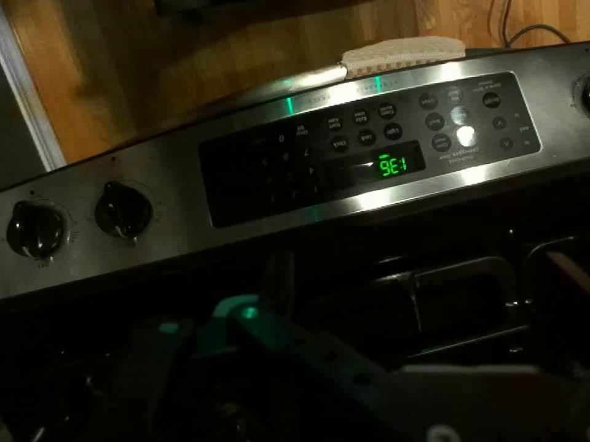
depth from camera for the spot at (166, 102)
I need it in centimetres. 123.3 centimetres
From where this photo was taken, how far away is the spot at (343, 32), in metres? 1.200 metres
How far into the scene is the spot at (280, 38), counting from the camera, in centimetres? 119.8 centimetres
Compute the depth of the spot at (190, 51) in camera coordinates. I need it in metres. 1.199 metres
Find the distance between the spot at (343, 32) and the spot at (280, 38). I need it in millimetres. 168 millimetres
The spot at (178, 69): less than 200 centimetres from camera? yes
